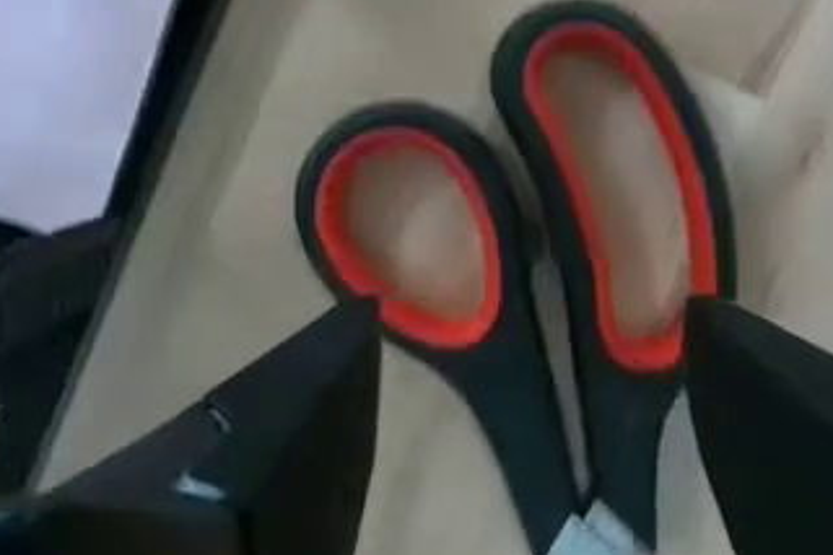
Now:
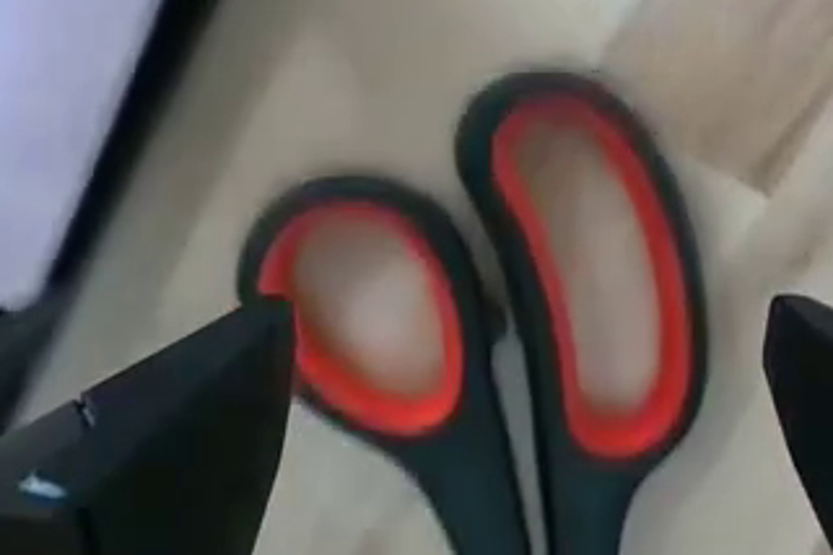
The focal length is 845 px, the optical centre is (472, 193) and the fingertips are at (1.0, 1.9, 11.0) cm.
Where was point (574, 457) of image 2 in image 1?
[609, 374]
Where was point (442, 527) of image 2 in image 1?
[487, 440]
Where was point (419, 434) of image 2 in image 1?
[462, 349]
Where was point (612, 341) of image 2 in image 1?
[642, 252]
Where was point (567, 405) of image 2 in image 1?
[601, 325]
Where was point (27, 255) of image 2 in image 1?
[91, 187]
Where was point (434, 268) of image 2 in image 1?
[472, 189]
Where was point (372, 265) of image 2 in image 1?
[416, 192]
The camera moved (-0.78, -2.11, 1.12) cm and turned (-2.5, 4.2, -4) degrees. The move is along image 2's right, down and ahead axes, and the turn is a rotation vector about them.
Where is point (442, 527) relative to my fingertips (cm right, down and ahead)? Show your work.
Match in image 1: (487, 440)
Lens distortion: small
Without the rotation = (487, 440) rotated by (2.5, -4.2, 4) degrees = (409, 399)
Disparity in y = 399 - 527 = -128 px
Pixels from centre = 399 - 193 = 206 px
Depth = (focal length * move down - pixels from centre * move ahead) / disparity = (845 * (-2.11) - 206 * 1.12) / (-128) = (-1782.95 - 230.72) / (-128) = -2013.67 / (-128) = 15.7 cm
Right of the camera = (x - centre x) * depth / focal length = (442 - 472) * 15.7 / 845 = -0.6 cm
Down from the camera = (y - centre y) * depth / focal length = (527 - 193) * 15.7 / 845 = 6.2 cm
Offset = (right, down, depth) - fingertips = (-0.6, 6.2, 15.7) - (1.0, 1.9, 11.0) = (-1.6, 4.3, 4.7) cm
If I closed now, would that point be between the fingertips? no
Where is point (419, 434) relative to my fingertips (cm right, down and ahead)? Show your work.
Match in image 1: (462, 349)
Lens distortion: small
Without the rotation = (462, 349) rotated by (2.5, -4.2, 4) degrees = (391, 308)
Disparity in y = 308 - 434 = -126 px
Pixels from centre = 308 - 193 = 115 px
Depth = (focal length * move down - pixels from centre * move ahead) / disparity = (845 * (-2.11) - 115 * 1.12) / (-126) = (-1782.95 - 128.8) / (-126) = -1911.75 / (-126) = 15.2 cm
Right of the camera = (x - centre x) * depth / focal length = (419 - 472) * 15.2 / 845 = -1.0 cm
Down from the camera = (y - centre y) * depth / focal length = (434 - 193) * 15.2 / 845 = 4.3 cm
Offset = (right, down, depth) - fingertips = (-1.0, 4.3, 15.2) - (1.0, 1.9, 11.0) = (-2.0, 2.4, 4.2) cm
If I closed now, would that point be between the fingertips? no
